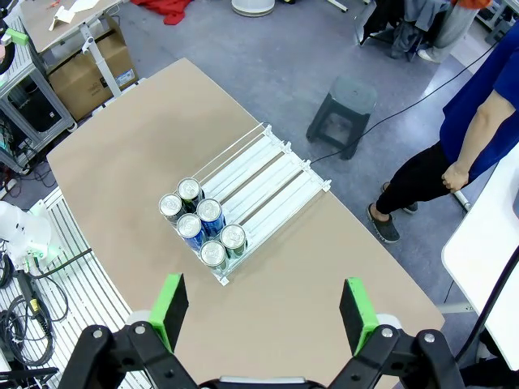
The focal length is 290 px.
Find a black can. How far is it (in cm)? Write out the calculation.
Position in the image: (190, 190)
Endpoints: (182, 199), (201, 188)
Size in pixels = sqrt((201 - 182)**2 + (199 - 188)**2) = 22 px
Physical size ~ 4.8 cm
Depth = focal length * physical size / size in pixels = 290 * 4.8 / 22 = 63.3 cm
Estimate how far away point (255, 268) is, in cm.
69.9
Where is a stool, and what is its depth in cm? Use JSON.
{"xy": [350, 99], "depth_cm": 147.8}
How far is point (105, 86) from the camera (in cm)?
175.6
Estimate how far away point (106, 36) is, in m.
1.633
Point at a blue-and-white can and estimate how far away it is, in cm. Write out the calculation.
Position in the image: (209, 212)
Endpoints: (201, 221), (222, 212)
Size in pixels = sqrt((222 - 201)**2 + (221 - 212)**2) = 23 px
Physical size ~ 4.7 cm
Depth = focal length * physical size / size in pixels = 290 * 4.7 / 23 = 59.3 cm
